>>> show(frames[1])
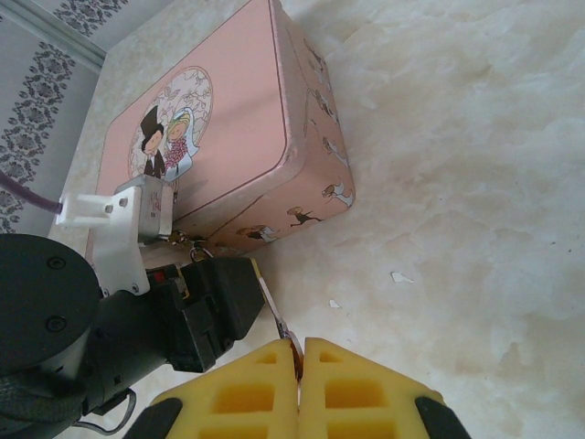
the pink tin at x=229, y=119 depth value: 262 mm.
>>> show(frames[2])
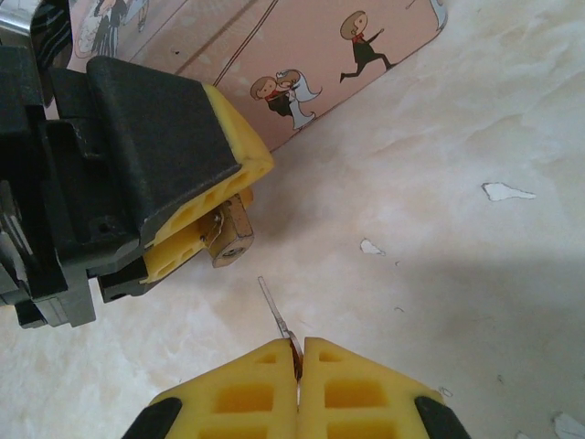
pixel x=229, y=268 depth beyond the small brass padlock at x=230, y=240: 65 mm.
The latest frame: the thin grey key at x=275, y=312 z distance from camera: 162 mm.
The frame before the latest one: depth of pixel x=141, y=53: 649 mm.
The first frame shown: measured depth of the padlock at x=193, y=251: 289 mm.
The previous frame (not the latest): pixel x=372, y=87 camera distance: 303 mm.
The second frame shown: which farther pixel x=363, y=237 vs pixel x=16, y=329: Pixel x=16, y=329.
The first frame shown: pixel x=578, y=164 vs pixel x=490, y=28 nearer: Pixel x=578, y=164.
